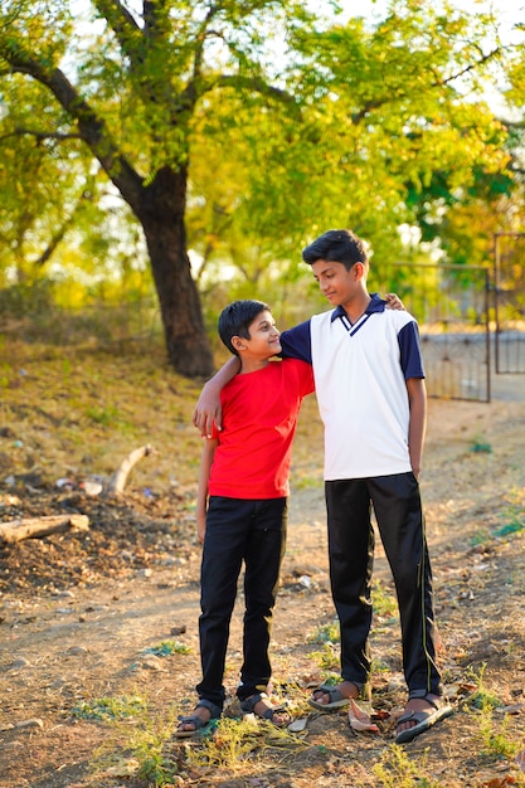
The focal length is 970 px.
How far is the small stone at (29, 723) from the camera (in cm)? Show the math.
Edge pixels: (15, 724), (43, 723)
Real size ~ 11.5 cm
Apparent size = sqrt((43 - 15)**2 + (724 - 723)**2) = 28 px
Distance from the camera = focal length * real size / apparent size = 970 * 11.5 / 28 = 398.4 cm
